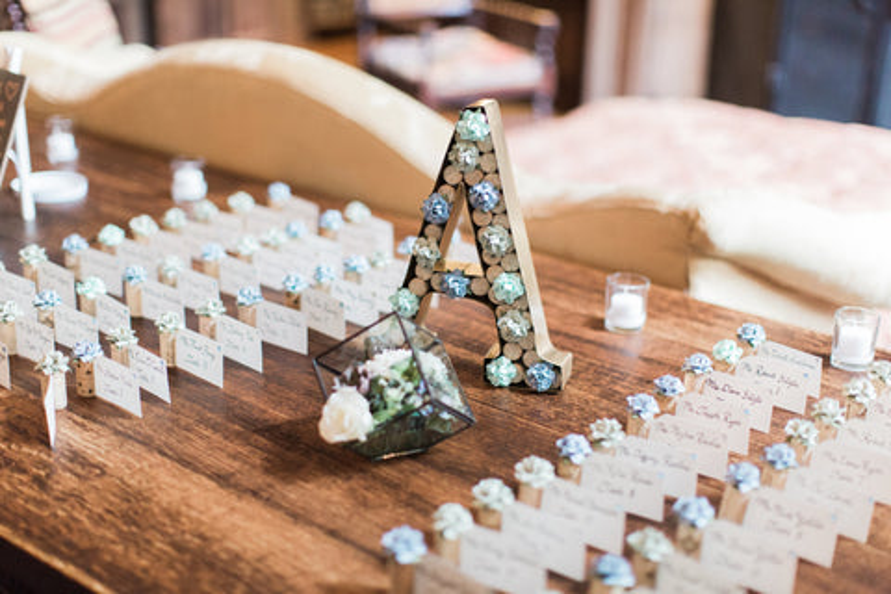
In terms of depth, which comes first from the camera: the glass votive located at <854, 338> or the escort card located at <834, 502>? the escort card
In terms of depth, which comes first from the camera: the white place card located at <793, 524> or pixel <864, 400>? the white place card located at <793, 524>
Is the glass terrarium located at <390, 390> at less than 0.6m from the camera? no
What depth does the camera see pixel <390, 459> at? 1.49m
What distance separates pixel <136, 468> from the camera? 1.48m
